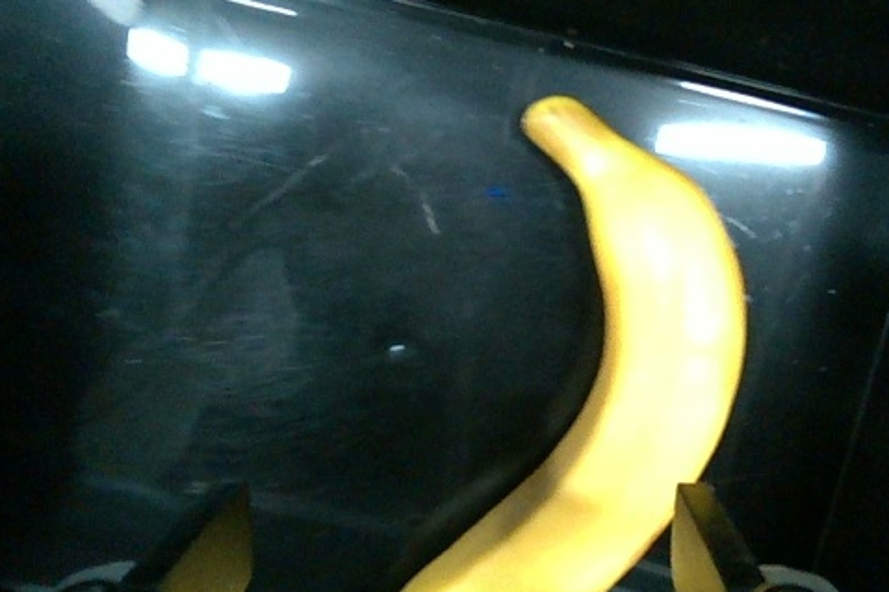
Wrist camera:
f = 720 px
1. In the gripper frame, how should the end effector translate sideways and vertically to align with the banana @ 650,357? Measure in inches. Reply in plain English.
You'd move 1.9 inches to the right and 1.3 inches up.
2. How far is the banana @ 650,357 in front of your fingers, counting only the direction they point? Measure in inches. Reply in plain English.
Approximately 1.2 inches.
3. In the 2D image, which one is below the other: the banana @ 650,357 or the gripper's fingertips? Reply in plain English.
The gripper's fingertips appear below the banana @ 650,357 in the 2D image.
